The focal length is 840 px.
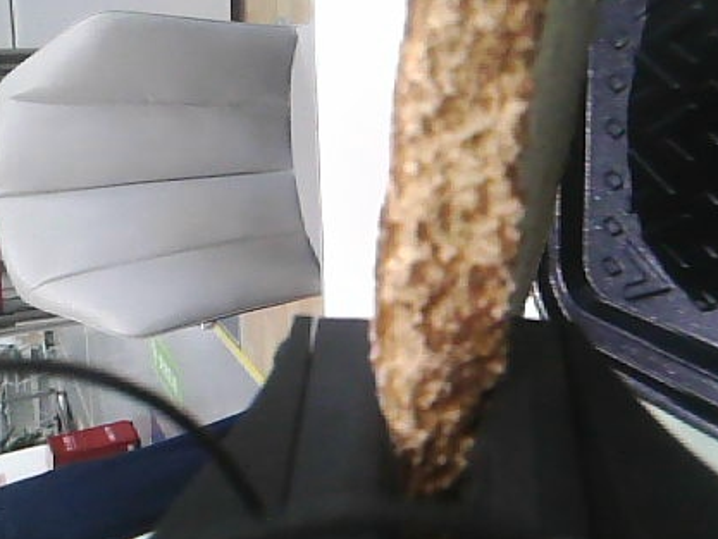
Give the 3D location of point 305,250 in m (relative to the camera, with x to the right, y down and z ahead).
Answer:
(-0.088, -0.032, 1.419)

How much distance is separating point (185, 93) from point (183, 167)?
0.126 meters

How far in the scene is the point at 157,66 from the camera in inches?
51.52

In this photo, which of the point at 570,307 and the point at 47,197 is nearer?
the point at 570,307

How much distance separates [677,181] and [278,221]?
1.254m

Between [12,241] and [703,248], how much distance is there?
131.9 centimetres

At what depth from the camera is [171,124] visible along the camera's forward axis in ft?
4.531

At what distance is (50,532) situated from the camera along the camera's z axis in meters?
1.799

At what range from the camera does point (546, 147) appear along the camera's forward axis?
0.095m

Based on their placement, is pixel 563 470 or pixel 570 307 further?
pixel 570 307

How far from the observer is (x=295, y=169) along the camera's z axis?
145.9cm

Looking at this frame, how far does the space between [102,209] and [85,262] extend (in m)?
0.090

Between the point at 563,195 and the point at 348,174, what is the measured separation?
274mm

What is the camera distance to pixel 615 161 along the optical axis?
22.8 cm

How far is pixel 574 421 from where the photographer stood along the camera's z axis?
0.093 meters

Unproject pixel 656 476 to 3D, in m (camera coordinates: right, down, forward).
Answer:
(0.028, 0.019, 0.080)

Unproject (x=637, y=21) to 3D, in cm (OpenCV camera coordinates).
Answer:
(7.3, -6.4, 21.0)

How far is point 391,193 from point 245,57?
132.0cm

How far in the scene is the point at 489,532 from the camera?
80 mm

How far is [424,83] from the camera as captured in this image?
0.268 feet

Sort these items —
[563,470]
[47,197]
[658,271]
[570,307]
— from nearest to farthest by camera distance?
[563,470], [658,271], [570,307], [47,197]

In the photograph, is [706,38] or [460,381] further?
[706,38]

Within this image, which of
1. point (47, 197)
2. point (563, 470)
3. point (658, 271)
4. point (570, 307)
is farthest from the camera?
point (47, 197)
